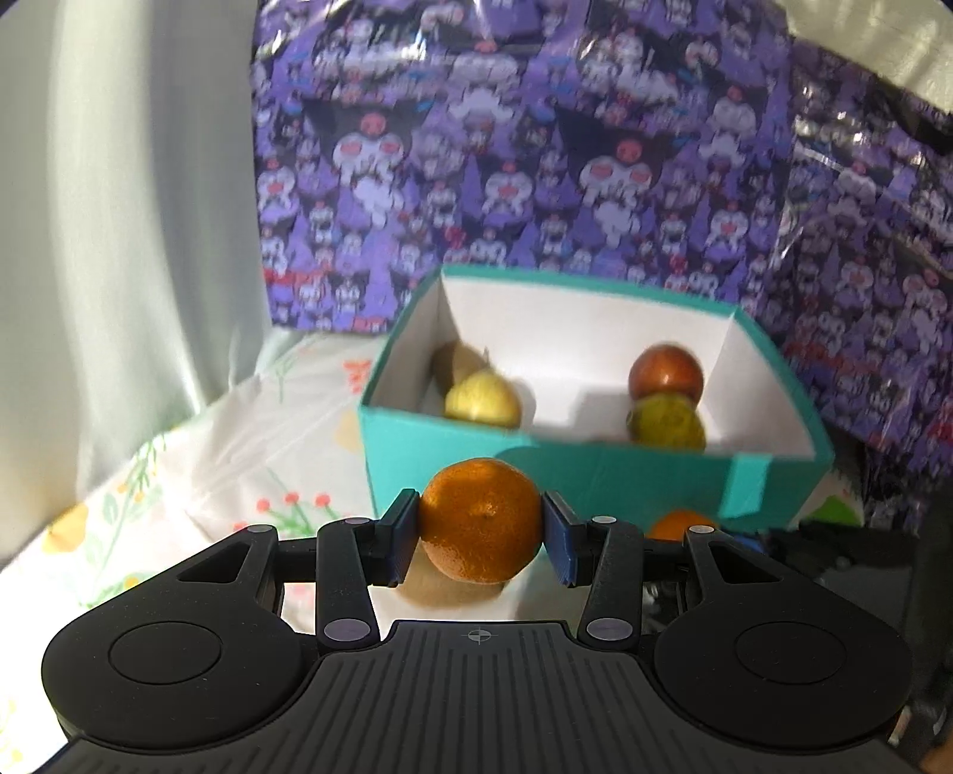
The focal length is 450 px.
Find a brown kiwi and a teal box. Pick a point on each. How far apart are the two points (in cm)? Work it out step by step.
Brown kiwi: at (454, 361), depth ≈ 39.2 cm
Teal box: at (564, 337), depth ≈ 41.2 cm
Gap across the image ≈ 10.5 cm
Depth gap = 41.2 - 39.2 = 2.0 cm
Distance = √(gap across the image² + depth gap²) = √(10.5² + 2.0²) = 10.7 cm
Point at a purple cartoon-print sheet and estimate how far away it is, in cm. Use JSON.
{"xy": [603, 138], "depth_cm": 29.7}
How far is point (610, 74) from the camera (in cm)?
25.7
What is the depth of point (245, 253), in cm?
36.1
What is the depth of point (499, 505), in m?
0.13
